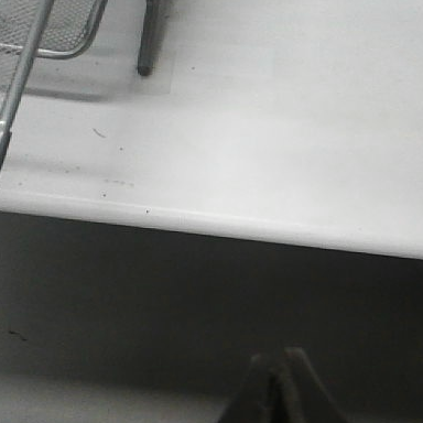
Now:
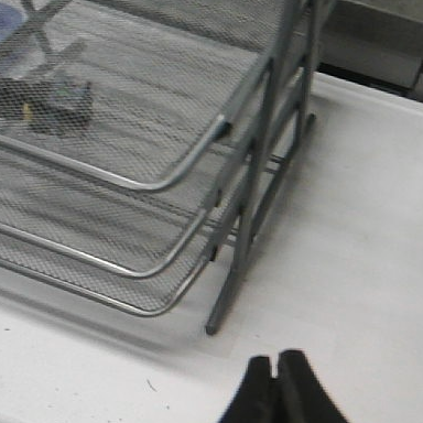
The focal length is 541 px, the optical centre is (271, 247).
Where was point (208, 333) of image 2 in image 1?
[142, 75]
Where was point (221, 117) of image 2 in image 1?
out of view
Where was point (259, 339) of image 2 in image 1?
[196, 71]
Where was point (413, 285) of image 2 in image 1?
out of view
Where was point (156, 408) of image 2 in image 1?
[110, 151]
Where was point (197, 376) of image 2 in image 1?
[142, 116]
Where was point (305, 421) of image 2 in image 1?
on the gripper
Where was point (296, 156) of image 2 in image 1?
out of view
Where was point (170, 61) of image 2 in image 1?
out of view
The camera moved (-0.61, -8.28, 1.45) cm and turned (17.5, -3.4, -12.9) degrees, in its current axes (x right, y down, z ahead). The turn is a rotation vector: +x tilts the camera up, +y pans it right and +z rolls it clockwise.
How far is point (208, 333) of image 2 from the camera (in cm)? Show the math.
Match in image 1: (142, 75)
Lens distortion: small
With the camera's turn undone = (142, 75) rotated by (-17.5, 3.4, 12.9) degrees = (202, 226)
Shift in y = 226 - 333 = -107 px
Pixels from centre = 226 - 247 = -21 px
Depth = (focal length * move down - pixels from centre * move ahead) / shift = (541 * (-8.28) - (-21) * 1.45) / (-107) = (-4479.48 - (-30.45)) / (-107) = -4449.03 / (-107) = 41.6 cm
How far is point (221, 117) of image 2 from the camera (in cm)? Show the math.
Match in image 1: out of view, so can't triangulate
Depth by eye: about 29.0 cm
